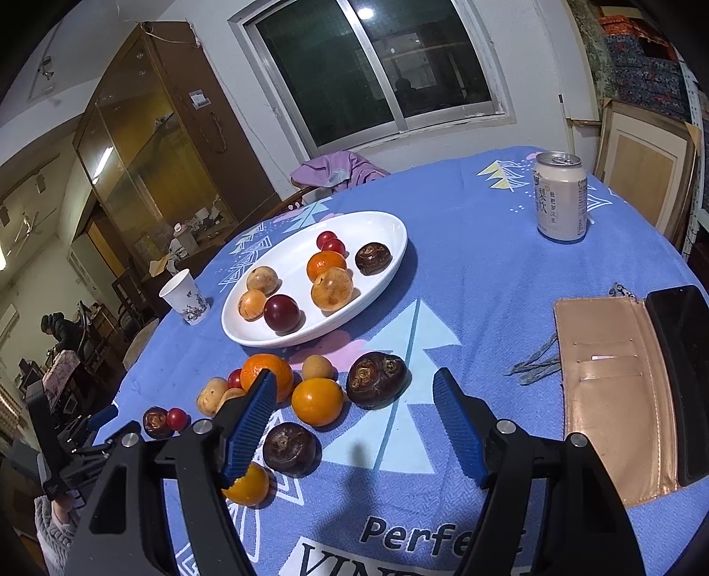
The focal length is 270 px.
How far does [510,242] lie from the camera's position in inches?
10.62

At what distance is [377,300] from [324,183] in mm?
1007

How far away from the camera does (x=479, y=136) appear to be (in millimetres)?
1048

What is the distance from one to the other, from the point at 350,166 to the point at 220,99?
0.897 m

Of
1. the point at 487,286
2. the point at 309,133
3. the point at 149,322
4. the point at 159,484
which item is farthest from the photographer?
the point at 149,322

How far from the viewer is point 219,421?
3.04 inches

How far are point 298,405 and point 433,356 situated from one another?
110mm

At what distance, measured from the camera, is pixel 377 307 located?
0.904ft

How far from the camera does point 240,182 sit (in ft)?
4.049

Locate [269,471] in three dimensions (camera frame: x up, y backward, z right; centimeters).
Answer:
(-13.5, -17.9, -6.9)

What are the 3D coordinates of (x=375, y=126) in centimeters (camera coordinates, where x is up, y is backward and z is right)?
(94.8, -125.5, 10.7)

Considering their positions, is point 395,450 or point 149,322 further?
point 149,322

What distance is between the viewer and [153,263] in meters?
1.518

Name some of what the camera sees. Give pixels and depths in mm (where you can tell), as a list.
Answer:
- dark brown knobbly fruit (377, 384): 186 mm
- smooth orange fruit (317, 401): 182 mm
- pale drink can (561, 197): 201 mm
- tan leather wallet (616, 399)

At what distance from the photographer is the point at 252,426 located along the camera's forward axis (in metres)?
0.085

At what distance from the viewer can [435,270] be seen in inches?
11.14

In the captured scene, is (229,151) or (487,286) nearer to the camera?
(487,286)

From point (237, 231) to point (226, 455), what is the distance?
1291 mm
